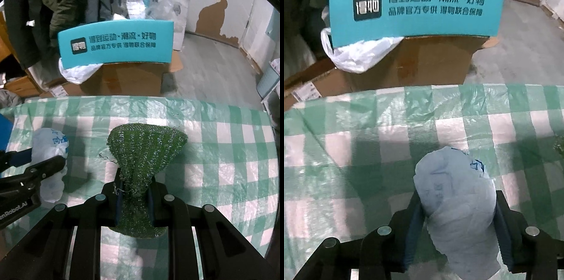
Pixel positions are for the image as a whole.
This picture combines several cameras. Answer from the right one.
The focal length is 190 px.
The green-and-white checked plastic tablecloth at x=464, y=111 lies at roughly 19.9 centimeters from the camera.
Measured from the camera, the crumpled pale-blue plastic bag at x=455, y=200 is 9.2 centimeters away.
In this photo, of the surface at x=505, y=96 and the surface at x=441, y=211, the one closer to the camera is the surface at x=441, y=211.
The estimated depth of the surface at x=448, y=112 from the camera is 19.7 centimeters.
The picture puts the surface at x=405, y=244 at a depth of 6.9 centimeters.
The real-world distance between the green-and-white checked plastic tablecloth at x=464, y=111 and the crumpled pale-blue plastic bag at x=455, y=200 is approximately 12.7 centimeters.
The picture puts the surface at x=487, y=197 at a depth of 9.5 centimeters.
From the viewpoint of this photo, the surface at x=354, y=35 is 30.1 centimeters away.
